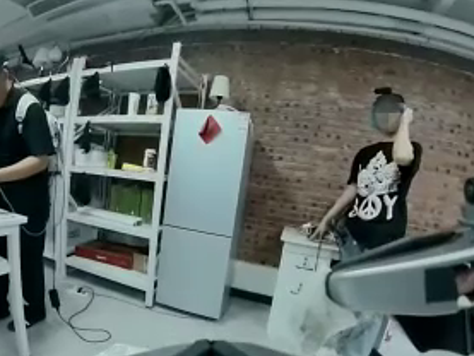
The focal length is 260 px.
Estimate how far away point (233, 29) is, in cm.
216.0
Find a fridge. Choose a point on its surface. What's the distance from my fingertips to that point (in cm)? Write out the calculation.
Where the fingertips would meet: pixel (221, 331), depth: about 11.0 cm
Fridge: pixel (209, 168), depth: about 172.6 cm
Forward = object depth - fingertip depth = 172.6 - 11.0 = 161.6 cm
Right of the fingertips: about 2.8 cm
Down from the fingertips: about -35.5 cm
Distance = sqrt(forward^2 + right^2 + down^2) = sqrt(161.6^2 + 2.8^2 + (-35.5)^2) = 165.5 cm
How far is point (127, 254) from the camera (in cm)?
225.9
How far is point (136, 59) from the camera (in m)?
2.499
